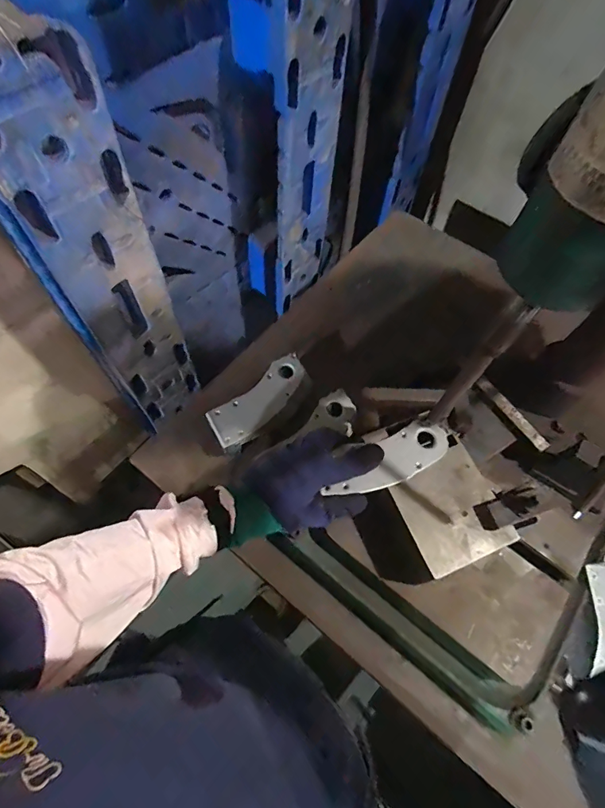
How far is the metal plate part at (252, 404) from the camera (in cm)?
64.6
